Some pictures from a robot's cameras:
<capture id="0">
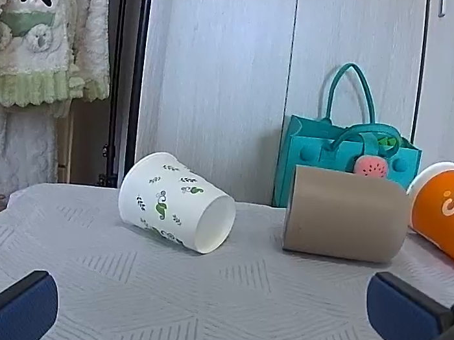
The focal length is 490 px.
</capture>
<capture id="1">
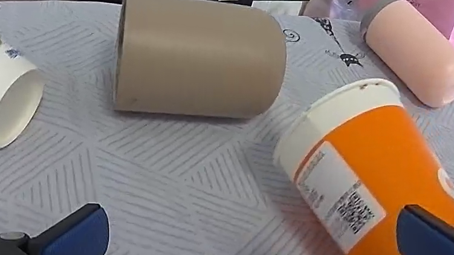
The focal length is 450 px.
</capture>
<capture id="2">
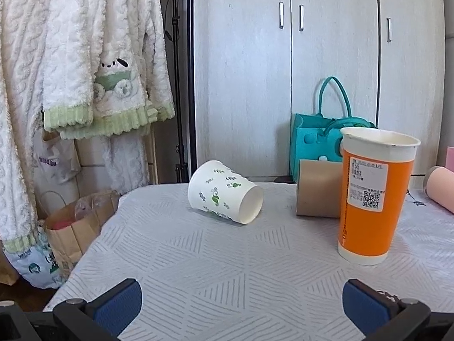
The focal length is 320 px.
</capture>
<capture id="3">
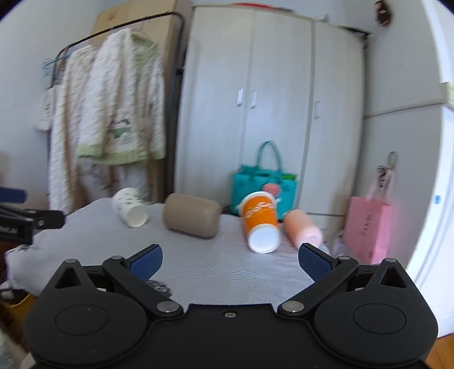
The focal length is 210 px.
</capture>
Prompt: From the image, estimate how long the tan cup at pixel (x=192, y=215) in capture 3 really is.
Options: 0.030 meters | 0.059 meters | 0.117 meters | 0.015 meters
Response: 0.117 meters

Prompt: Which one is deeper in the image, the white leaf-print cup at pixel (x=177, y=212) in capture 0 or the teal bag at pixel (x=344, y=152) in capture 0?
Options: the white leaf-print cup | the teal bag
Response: the teal bag

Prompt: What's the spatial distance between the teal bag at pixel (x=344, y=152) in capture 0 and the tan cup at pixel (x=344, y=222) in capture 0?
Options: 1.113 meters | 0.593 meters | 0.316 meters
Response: 0.593 meters

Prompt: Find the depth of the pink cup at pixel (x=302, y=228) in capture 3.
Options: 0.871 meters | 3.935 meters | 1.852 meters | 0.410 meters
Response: 0.410 meters

